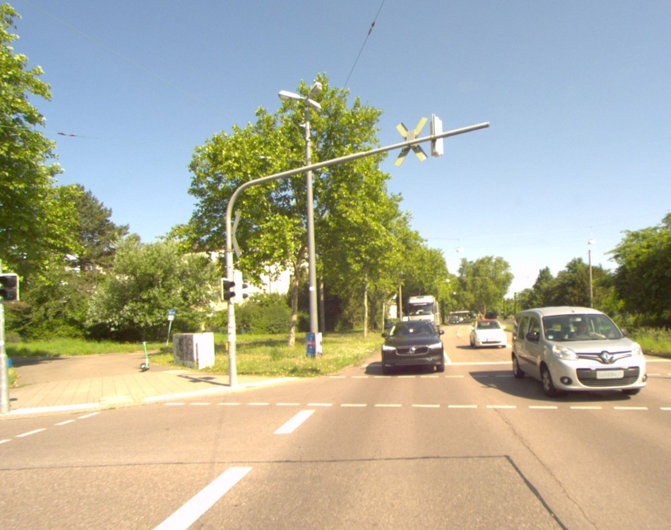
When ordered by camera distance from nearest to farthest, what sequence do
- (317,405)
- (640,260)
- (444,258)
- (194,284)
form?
(317,405), (640,260), (194,284), (444,258)

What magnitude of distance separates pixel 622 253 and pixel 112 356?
37.0 m

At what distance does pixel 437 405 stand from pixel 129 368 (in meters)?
16.9

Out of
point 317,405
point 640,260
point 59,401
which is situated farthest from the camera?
point 640,260

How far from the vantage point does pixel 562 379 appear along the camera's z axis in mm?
7154

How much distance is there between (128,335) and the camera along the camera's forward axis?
4164 cm

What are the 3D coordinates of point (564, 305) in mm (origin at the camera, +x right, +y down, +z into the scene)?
(40018, 6785, 67066)

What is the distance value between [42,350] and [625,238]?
149 ft

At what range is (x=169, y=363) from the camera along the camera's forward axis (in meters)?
20.9

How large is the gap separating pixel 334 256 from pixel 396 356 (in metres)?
18.0

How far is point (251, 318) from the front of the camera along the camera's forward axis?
157ft

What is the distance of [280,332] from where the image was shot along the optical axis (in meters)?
50.9

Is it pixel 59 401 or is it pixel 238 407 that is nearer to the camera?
pixel 238 407

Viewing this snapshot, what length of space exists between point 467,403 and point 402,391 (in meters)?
2.33

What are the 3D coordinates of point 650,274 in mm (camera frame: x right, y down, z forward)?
(24629, 550, 29265)

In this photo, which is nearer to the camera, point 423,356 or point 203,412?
point 203,412

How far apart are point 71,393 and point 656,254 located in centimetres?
3435

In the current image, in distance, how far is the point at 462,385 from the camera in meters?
10.2

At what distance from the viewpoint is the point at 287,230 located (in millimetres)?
20759

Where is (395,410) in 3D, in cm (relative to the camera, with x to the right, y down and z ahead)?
(117, 278, 768)

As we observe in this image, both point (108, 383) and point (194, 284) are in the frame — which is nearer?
point (108, 383)

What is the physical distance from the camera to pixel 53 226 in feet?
73.6

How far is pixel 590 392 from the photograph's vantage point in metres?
7.84
